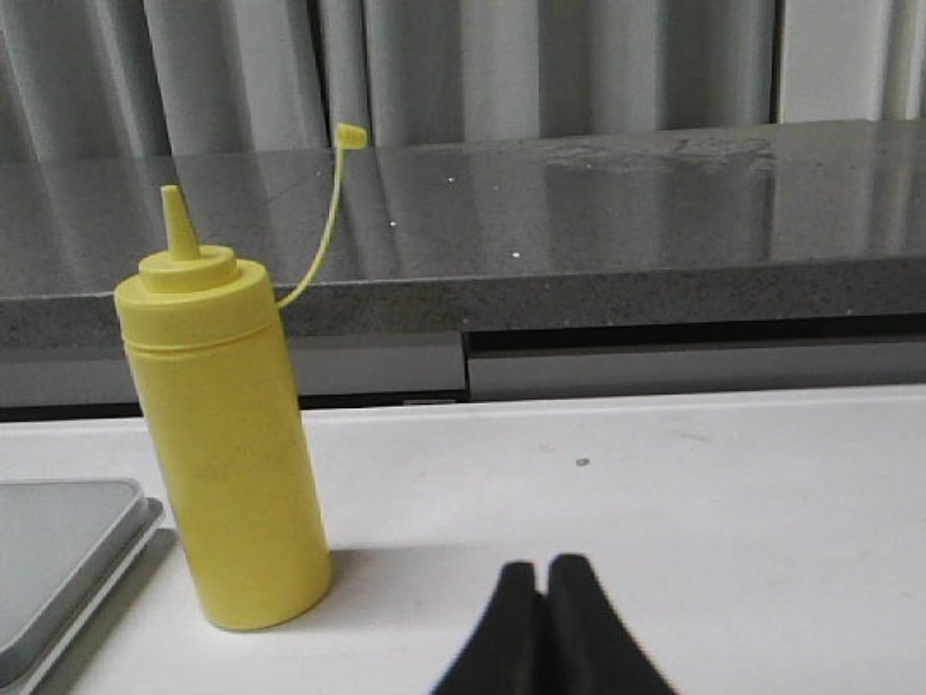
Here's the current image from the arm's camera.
<question>Please find the distance between the bottle at (x=203, y=338) and the gripper's fingertips.
A) 0.263 metres
B) 0.530 metres</question>
<answer>A) 0.263 metres</answer>
